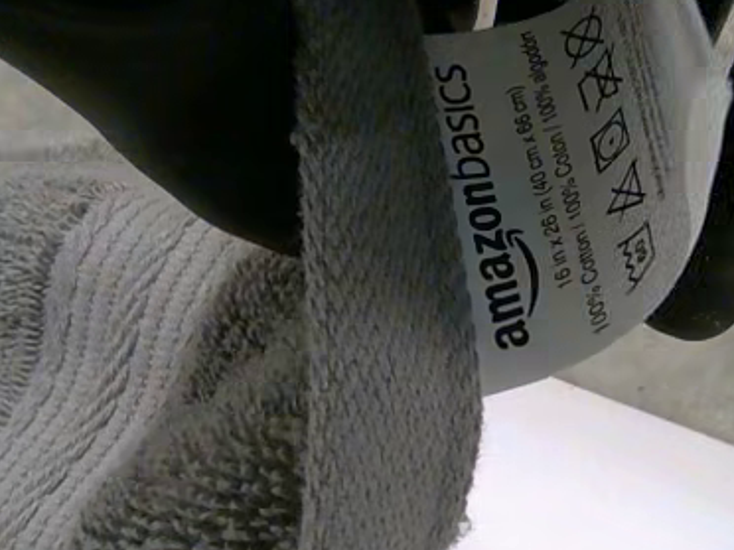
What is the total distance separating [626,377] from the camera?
652 millimetres

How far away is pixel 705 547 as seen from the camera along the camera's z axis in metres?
0.397

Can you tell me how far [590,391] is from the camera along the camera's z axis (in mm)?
660

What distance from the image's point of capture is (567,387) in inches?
25.84

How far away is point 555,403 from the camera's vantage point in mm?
602
